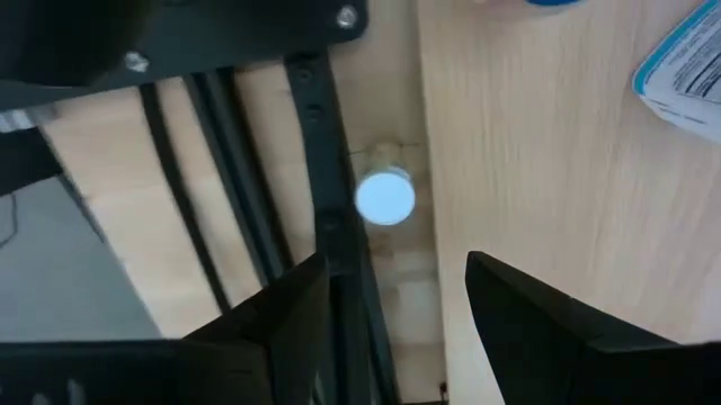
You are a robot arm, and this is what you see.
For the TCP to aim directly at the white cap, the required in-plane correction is 0.1 cm to the left and 0.7 cm up.
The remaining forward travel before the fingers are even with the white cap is 5.7 cm.
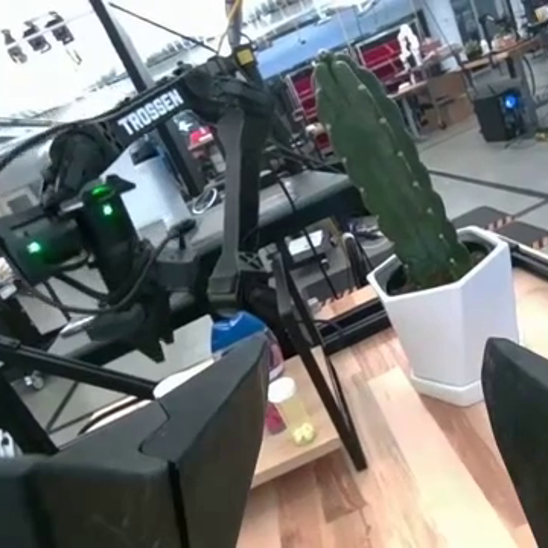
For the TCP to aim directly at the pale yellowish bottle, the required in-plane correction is 5.3 cm to the left and 20.5 cm down.
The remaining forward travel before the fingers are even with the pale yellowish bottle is 28.5 cm.
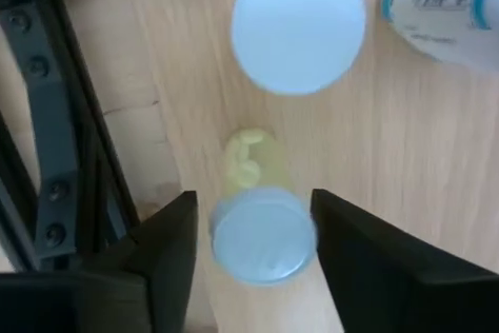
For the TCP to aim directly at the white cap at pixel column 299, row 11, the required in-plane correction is 0.4 cm to the right and 5.7 cm up.
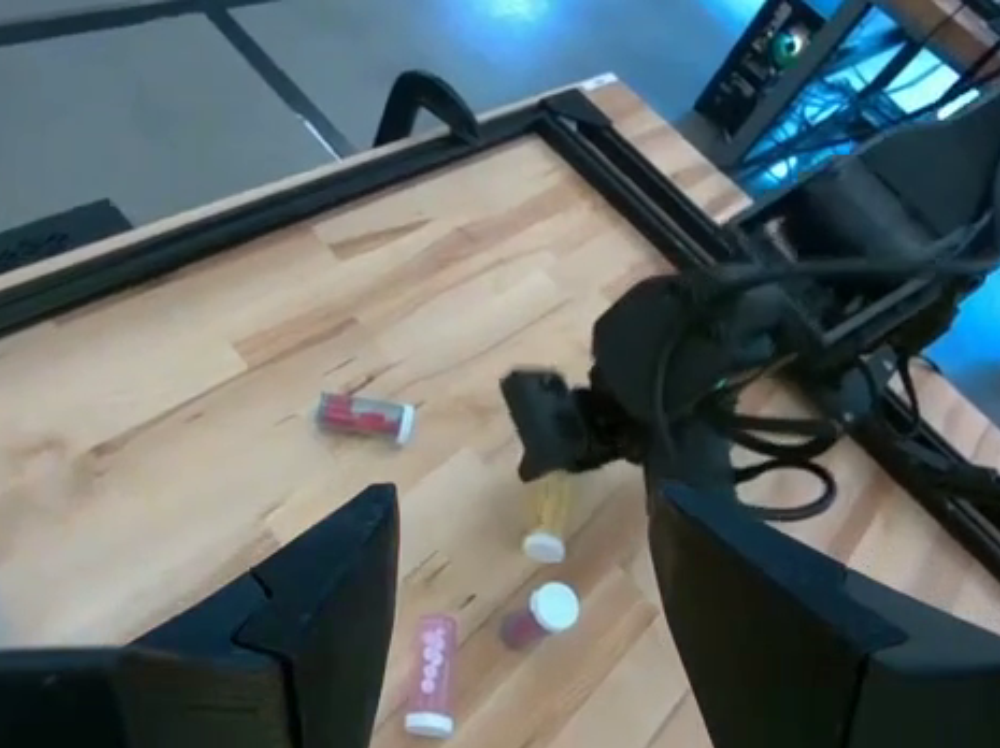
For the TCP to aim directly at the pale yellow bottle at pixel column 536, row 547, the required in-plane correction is 4.1 cm to the right and 20.6 cm down.
